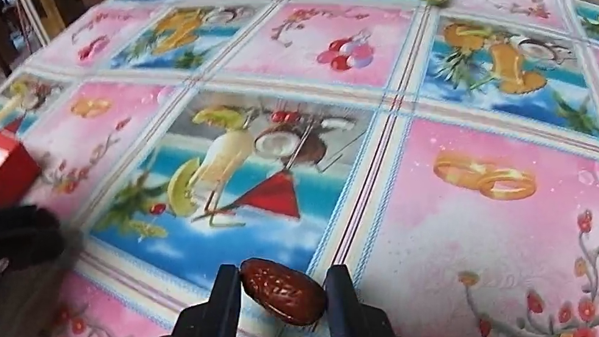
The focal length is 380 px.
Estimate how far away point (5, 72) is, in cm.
95.2
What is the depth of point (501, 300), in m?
0.12
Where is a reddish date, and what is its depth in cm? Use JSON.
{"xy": [283, 290], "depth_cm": 11.2}
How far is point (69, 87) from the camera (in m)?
0.30
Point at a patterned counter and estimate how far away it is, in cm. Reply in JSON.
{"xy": [498, 244], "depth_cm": 13.4}
